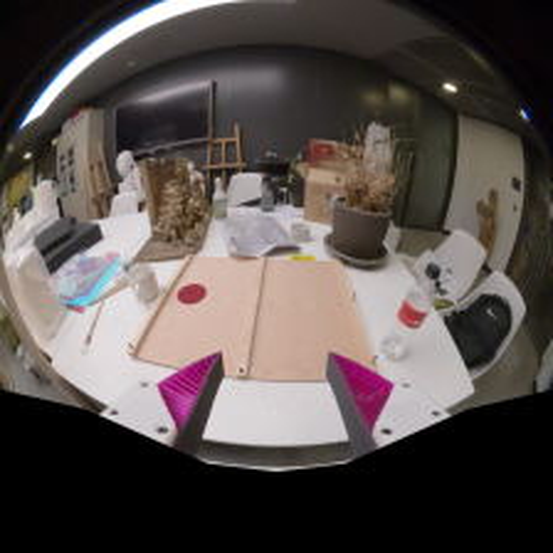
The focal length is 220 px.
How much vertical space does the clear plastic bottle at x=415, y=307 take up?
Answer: 22.6 cm
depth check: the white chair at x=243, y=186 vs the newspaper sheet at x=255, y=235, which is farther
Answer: the white chair
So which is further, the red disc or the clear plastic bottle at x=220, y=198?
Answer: the clear plastic bottle
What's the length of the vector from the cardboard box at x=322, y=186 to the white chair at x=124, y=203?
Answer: 188.8 cm
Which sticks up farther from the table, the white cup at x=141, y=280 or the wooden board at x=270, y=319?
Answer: the white cup
